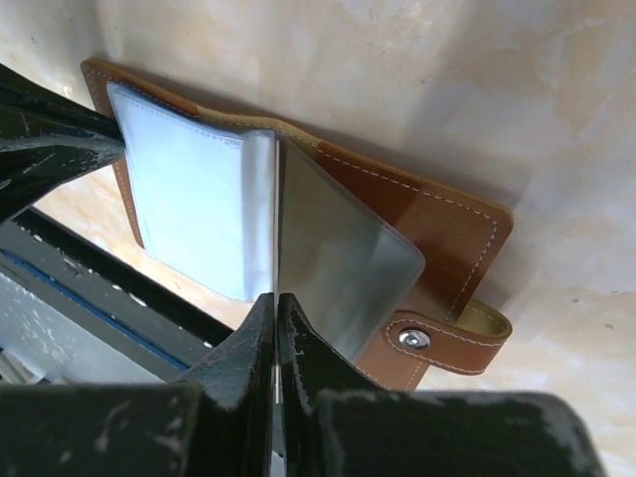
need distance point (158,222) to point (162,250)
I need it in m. 0.021 m
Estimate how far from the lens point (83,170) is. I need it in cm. 16.0 cm
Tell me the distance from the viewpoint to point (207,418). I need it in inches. 1.4 in
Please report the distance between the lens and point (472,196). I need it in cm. 12.1 cm
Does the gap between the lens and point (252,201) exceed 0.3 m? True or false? false
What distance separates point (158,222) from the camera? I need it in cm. 18.8 cm
